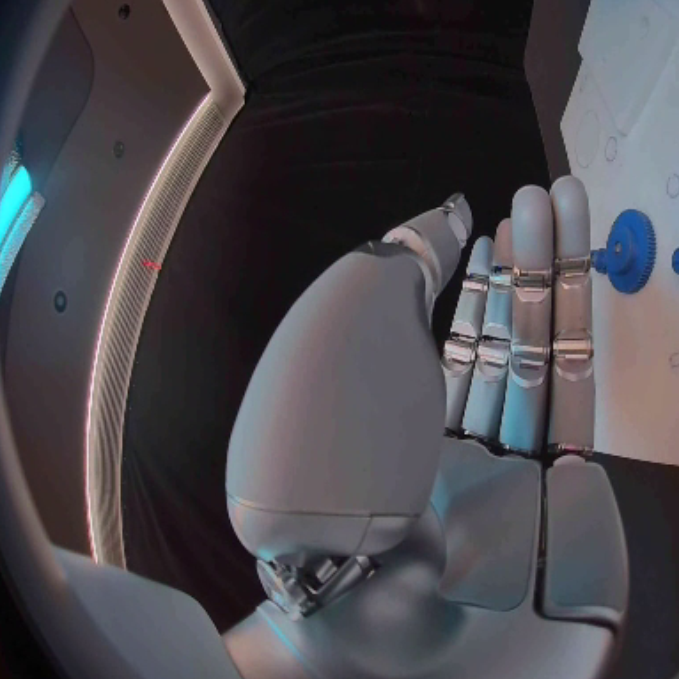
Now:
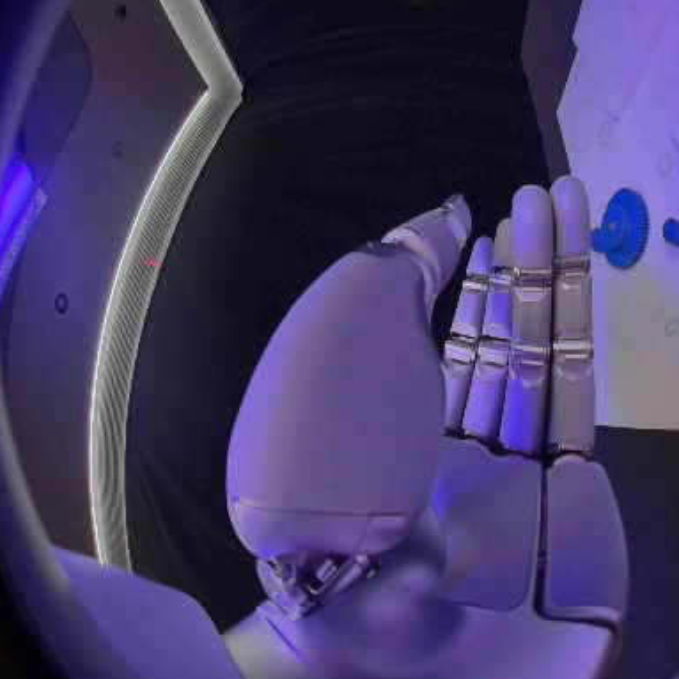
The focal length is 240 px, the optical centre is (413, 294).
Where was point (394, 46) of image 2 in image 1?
[397, 53]
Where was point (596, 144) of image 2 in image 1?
[601, 160]
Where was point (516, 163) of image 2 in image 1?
[519, 175]
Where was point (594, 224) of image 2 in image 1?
[598, 240]
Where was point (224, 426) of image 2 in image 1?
[220, 431]
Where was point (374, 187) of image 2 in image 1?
[375, 195]
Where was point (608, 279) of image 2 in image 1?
[612, 302]
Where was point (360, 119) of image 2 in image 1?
[362, 126]
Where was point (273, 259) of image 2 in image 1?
[272, 265]
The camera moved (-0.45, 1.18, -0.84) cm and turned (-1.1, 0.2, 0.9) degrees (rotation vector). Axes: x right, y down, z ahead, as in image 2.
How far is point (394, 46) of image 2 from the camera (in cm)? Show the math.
Match in image 1: (397, 53)
Lens distortion: small
Corrected for the turn = (397, 53) rotated by (1.1, -0.2, -0.9) degrees = (392, 44)
Shift in x = 392 − 394 = -2 px, too small to triangulate
Estimated depth ≈ 94.1 cm
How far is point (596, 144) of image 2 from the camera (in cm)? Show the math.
Match in image 1: (601, 160)
Lens distortion: too large to triangulate
Estimated depth ≈ 21.0 cm
